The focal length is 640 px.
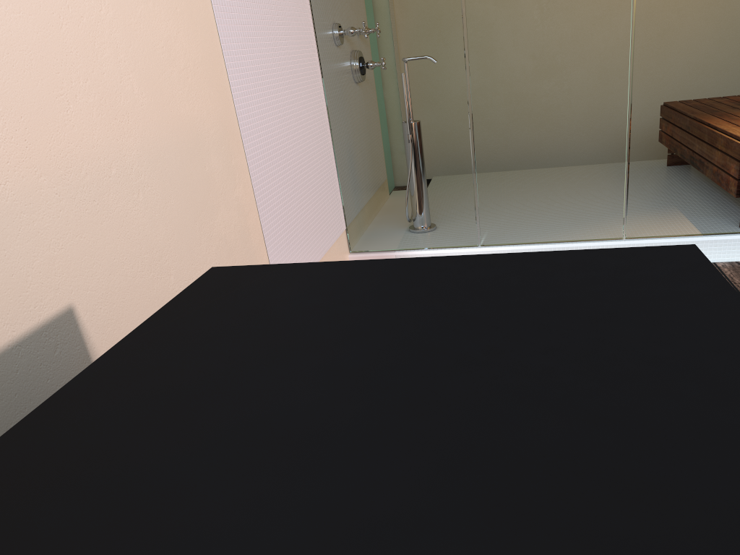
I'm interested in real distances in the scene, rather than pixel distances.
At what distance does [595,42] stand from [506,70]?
380 mm

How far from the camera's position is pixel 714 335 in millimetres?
698

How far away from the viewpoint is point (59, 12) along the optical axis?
1.27 metres

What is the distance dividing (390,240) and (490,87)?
2.87 ft

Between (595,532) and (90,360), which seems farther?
(90,360)

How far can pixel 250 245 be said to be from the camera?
211 cm

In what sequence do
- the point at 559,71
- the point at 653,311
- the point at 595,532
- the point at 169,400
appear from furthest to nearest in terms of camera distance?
1. the point at 559,71
2. the point at 653,311
3. the point at 169,400
4. the point at 595,532

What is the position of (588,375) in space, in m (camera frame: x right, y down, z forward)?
(0.22, 0.07, 0.65)

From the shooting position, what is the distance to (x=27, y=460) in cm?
63

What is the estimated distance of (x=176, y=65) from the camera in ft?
5.59

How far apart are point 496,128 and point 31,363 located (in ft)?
7.66

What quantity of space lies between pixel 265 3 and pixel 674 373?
86.3 inches

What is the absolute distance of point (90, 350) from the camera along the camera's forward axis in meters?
1.30

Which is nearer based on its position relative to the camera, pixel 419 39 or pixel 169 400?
pixel 169 400

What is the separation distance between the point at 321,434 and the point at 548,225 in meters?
2.68

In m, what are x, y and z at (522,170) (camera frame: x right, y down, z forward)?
(0.71, -0.62, 2.99)

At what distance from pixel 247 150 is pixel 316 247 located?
0.75 metres

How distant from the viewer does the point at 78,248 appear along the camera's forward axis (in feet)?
4.19

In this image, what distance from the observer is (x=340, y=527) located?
0.49m

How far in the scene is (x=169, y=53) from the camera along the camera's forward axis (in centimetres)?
167

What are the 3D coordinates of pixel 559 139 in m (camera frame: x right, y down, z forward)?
(0.86, -0.74, 2.91)

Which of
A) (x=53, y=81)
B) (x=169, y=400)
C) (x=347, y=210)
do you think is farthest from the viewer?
(x=347, y=210)

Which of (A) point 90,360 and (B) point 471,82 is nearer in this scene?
(A) point 90,360
